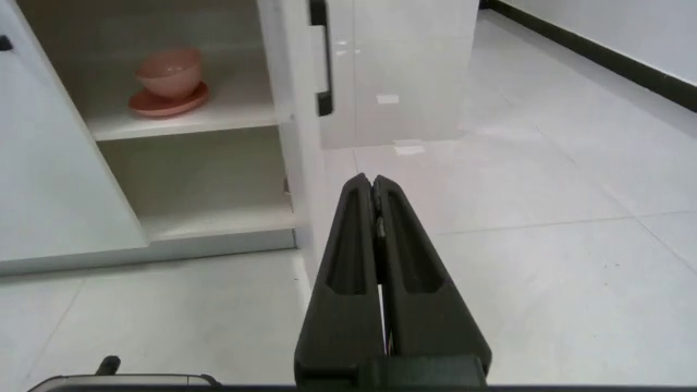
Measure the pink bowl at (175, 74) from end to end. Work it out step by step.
True size ≈ 14.2 cm
Edge pixels: (136, 74), (200, 74)
Size in pixels = 200 − 136 = 64 px
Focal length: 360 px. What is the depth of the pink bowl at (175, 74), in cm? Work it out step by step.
Distance from the camera = focal length × true size / size in pixels = 360 × 14.2 / 64 = 79.9 cm
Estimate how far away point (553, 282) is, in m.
0.878
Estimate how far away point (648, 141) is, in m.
1.292
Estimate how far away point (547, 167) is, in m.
1.211
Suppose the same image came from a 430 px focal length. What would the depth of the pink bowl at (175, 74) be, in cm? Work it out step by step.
Distance from the camera = focal length × true size / size in pixels = 430 × 14.2 / 64 = 95.4 cm
